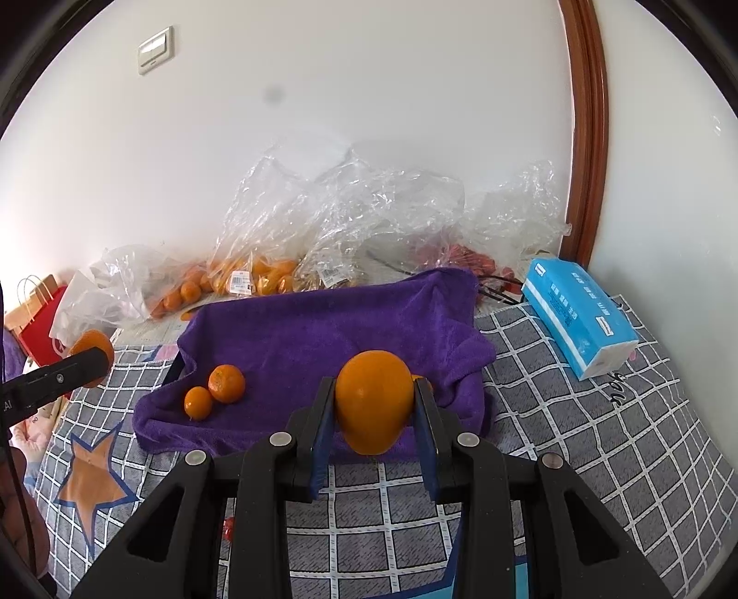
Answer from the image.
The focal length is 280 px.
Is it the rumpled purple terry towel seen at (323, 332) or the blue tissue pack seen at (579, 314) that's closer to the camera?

The blue tissue pack is closer.

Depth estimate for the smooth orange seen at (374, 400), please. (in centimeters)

Its depth is about 9.8cm.

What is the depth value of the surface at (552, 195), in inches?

Roughly 14.0in from the viewpoint.

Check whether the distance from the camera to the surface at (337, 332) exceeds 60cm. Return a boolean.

false

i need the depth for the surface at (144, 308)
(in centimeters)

It's 36.5cm away.

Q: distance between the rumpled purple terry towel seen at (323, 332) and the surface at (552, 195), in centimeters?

Close to 40.2cm.

